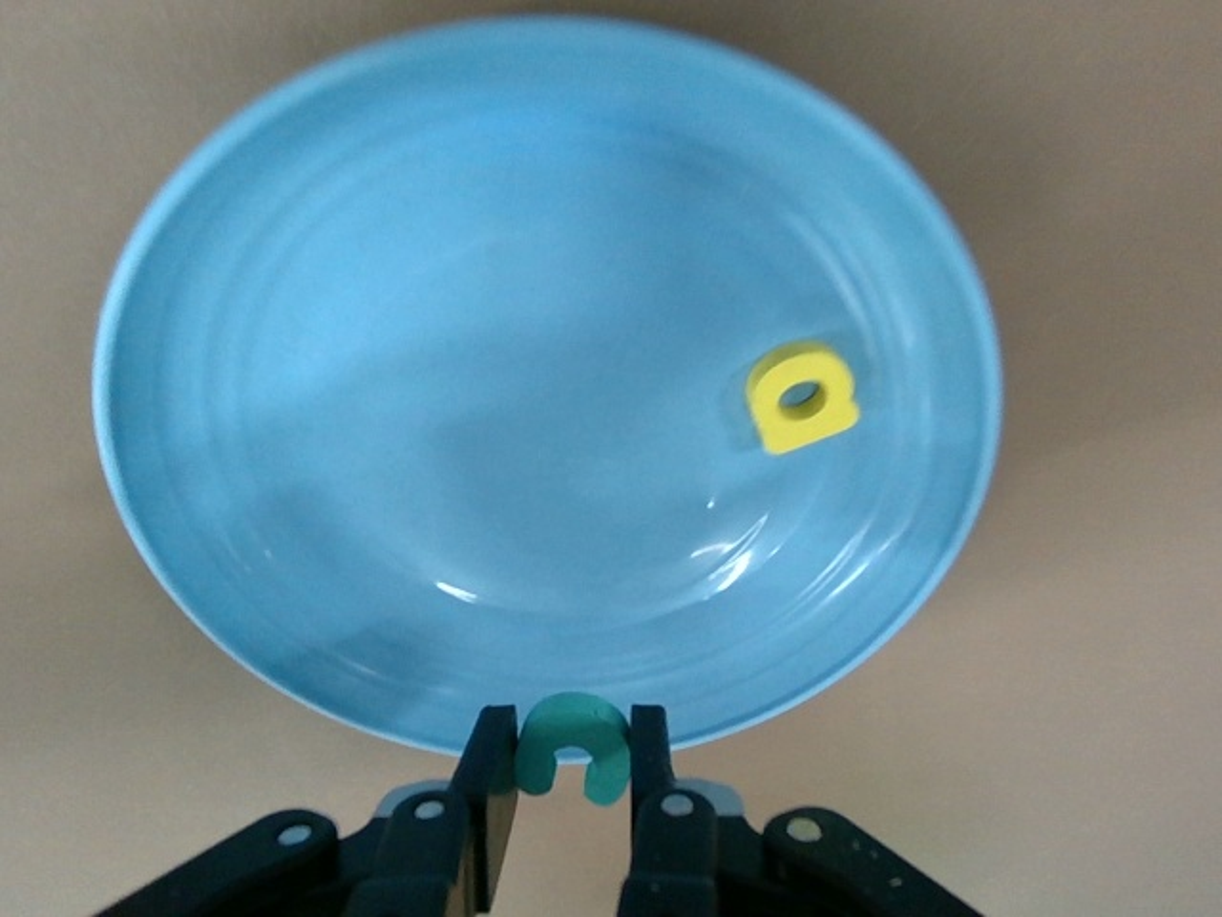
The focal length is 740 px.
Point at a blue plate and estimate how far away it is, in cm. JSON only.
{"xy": [384, 381], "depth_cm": 16.8}
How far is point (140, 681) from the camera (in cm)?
22.7
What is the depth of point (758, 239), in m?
0.151
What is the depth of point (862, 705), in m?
0.261
